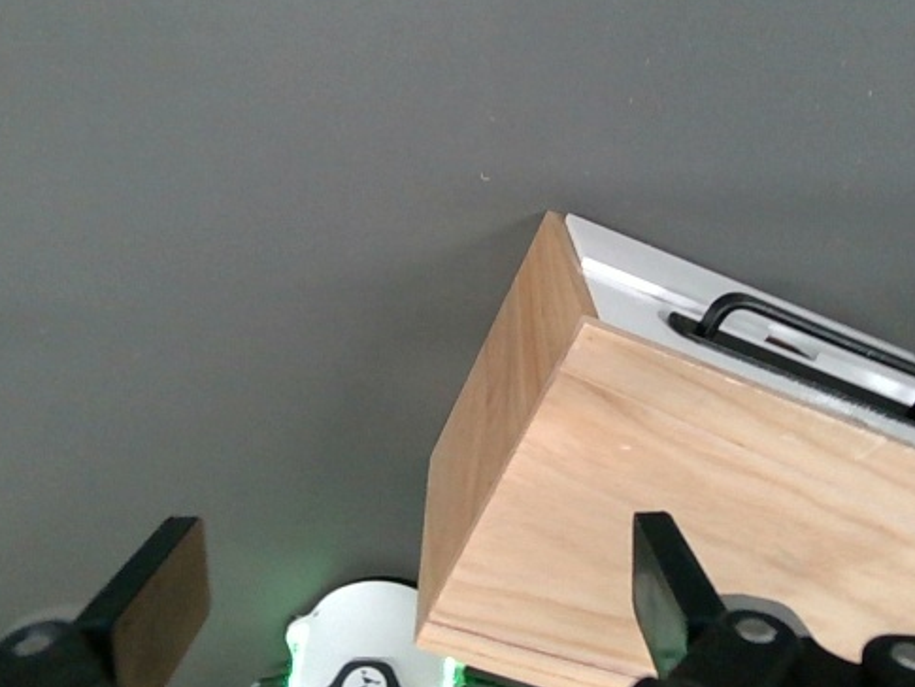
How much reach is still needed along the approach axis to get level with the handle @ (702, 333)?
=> Looking down the gripper's axis, the fingertips are behind the handle @ (702, 333) by 279 mm.
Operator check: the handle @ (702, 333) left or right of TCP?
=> To reach the handle @ (702, 333), the hand has to go right.
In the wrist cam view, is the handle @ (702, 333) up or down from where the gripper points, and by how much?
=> The up/down move of the end effector in its own frame that lines it up with the handle @ (702, 333) is 9 mm up.
